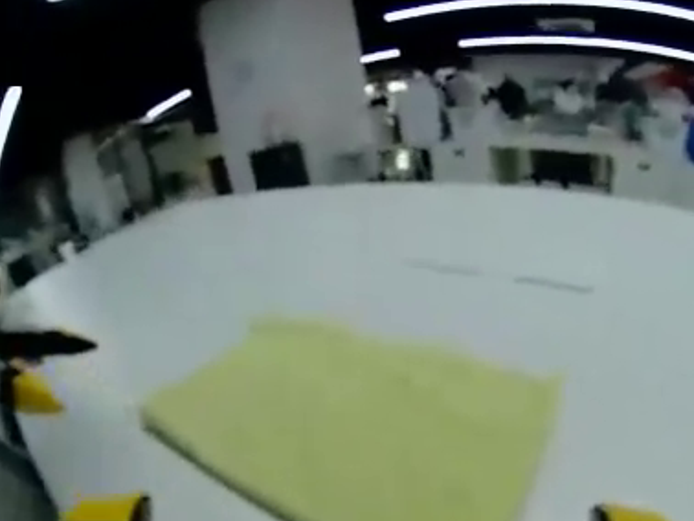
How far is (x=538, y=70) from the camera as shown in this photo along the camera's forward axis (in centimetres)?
540.7

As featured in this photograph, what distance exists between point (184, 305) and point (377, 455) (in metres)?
0.474

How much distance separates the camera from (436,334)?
1.371ft

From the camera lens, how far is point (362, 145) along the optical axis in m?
2.745

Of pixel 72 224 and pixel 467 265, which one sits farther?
pixel 72 224

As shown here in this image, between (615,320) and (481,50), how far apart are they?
21.929ft

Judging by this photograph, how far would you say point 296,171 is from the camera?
110.99 inches

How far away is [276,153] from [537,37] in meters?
5.088

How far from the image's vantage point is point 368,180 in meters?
3.124

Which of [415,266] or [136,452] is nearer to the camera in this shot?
[136,452]

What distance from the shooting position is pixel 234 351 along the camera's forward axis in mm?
445

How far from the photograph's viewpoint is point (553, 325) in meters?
0.394

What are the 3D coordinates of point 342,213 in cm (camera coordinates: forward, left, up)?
(100.1, 1.2, 12.2)

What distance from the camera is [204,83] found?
118.48 inches

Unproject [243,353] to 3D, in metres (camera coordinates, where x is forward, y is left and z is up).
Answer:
(0.437, 0.124, -0.107)

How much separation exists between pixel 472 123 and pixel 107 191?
15.876 feet

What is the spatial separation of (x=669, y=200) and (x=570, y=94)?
4.185m

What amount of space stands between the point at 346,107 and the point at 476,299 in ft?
9.902

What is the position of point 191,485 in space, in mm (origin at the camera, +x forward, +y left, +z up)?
(264, 134, -182)

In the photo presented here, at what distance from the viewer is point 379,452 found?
0.901ft

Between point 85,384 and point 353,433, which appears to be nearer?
point 353,433

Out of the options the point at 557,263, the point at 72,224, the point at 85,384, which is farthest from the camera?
the point at 72,224

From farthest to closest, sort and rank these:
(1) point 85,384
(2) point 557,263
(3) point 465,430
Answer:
(2) point 557,263 → (1) point 85,384 → (3) point 465,430
